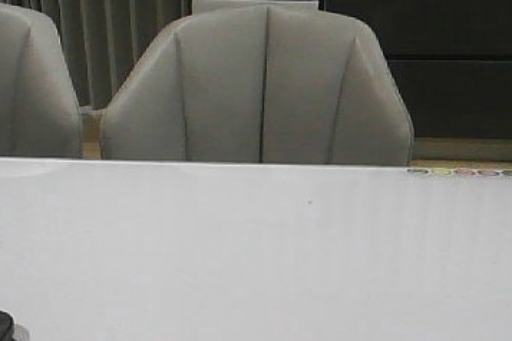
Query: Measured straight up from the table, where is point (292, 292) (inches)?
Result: 0.0
